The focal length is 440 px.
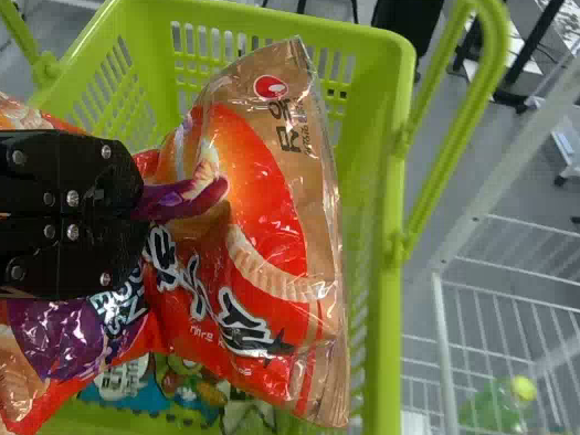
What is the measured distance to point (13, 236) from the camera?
11.0 centimetres

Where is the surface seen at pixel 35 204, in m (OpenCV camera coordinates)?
(-0.069, -0.003, 0.118)

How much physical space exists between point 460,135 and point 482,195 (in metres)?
0.302

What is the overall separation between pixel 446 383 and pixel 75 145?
441 mm

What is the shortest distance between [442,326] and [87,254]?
0.429 m

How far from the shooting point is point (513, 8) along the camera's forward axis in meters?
2.734

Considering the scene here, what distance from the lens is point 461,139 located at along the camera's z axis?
16.6 cm

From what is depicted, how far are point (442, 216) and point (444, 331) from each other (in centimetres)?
120.8

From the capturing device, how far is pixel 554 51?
2495 mm

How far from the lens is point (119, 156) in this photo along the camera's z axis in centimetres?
15.3

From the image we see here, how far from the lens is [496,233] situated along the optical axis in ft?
5.064

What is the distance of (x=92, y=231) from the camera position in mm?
141

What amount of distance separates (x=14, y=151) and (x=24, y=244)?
0.024 metres

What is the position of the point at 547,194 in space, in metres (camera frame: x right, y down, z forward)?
(1.033, -0.091, 1.725)

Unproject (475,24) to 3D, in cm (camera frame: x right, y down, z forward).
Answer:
(97.5, -101.6, 225.0)

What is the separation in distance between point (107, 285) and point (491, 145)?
80.88 inches

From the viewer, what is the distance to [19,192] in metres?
0.112

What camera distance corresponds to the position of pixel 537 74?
233.8 centimetres
